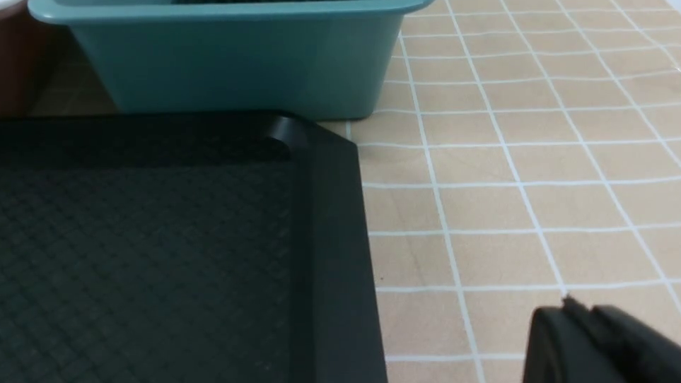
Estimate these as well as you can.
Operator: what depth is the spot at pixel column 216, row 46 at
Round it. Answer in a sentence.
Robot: As far as I can tell, the spot at pixel column 216, row 46 is 14 inches from the camera.
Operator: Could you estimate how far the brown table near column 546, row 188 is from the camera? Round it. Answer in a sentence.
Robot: The depth of the brown table near column 546, row 188 is 14 inches.
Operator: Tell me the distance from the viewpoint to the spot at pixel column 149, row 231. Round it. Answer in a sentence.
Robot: The distance from the camera to the spot at pixel column 149, row 231 is 13 inches.
